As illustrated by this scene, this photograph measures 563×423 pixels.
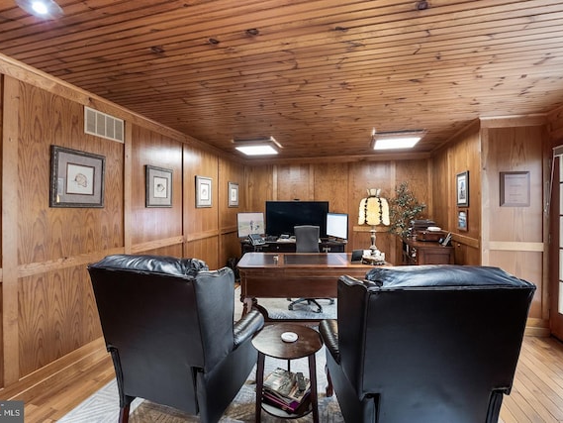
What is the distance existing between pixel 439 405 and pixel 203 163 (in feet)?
14.1

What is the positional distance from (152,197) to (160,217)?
31cm

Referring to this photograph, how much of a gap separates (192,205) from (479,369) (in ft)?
12.8

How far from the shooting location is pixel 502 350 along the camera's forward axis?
1.35m

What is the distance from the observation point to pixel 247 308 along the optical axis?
118 inches

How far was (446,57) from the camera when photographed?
203cm

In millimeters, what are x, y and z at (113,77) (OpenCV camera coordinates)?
(-1425, -1128, 2260)

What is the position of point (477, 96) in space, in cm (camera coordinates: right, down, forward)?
(194, -114, 279)

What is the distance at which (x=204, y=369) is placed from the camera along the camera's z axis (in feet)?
4.87

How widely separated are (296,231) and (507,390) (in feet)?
10.2

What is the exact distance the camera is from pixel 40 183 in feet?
7.03

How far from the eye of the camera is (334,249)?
5.26m

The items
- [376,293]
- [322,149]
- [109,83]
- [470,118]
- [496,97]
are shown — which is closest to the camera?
[376,293]

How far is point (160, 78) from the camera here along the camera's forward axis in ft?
7.53

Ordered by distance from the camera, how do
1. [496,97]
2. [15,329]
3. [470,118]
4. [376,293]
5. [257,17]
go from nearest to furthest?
[376,293] → [257,17] → [15,329] → [496,97] → [470,118]

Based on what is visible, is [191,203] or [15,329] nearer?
[15,329]

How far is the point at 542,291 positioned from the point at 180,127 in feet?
16.2

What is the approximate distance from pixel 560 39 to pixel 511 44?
282mm

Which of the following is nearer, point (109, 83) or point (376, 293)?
point (376, 293)

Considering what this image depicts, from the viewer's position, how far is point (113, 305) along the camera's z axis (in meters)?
1.56

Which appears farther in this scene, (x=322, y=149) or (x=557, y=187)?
(x=322, y=149)

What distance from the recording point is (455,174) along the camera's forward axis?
422 centimetres

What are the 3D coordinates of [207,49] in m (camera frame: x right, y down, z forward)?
(-0.51, -1.12, 1.87)
